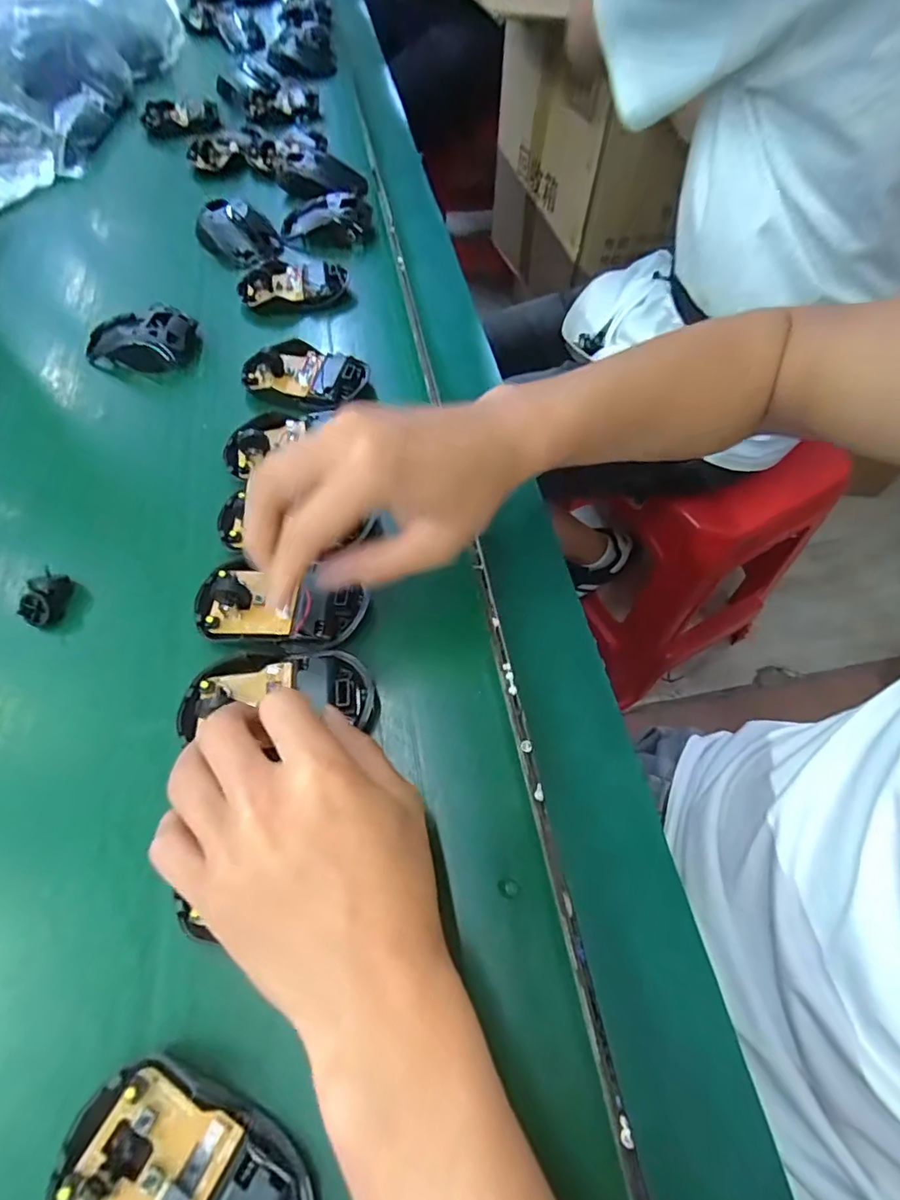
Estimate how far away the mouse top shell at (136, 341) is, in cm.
41.0
